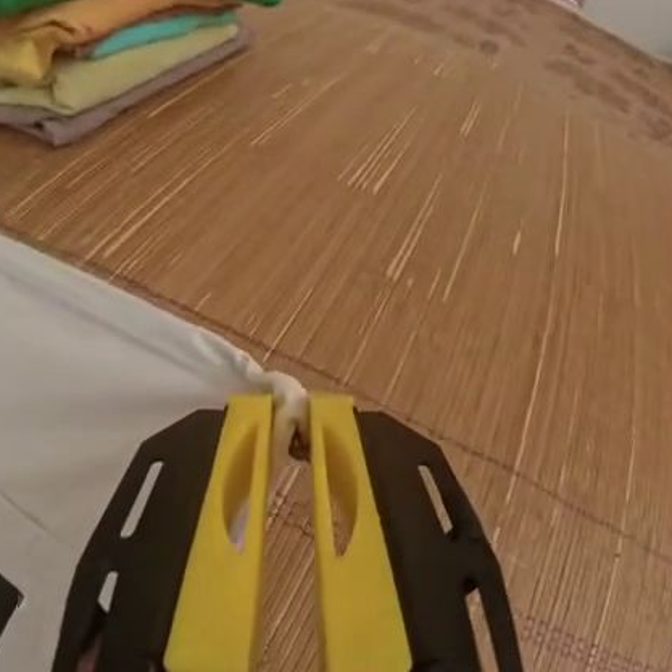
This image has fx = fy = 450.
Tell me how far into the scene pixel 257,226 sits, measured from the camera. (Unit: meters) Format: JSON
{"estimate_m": 0.369}

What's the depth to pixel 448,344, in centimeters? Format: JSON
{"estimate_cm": 33.5}

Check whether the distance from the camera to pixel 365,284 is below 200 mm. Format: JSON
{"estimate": false}

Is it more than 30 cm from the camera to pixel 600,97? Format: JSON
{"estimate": true}

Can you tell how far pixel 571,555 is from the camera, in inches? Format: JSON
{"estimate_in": 10.2}

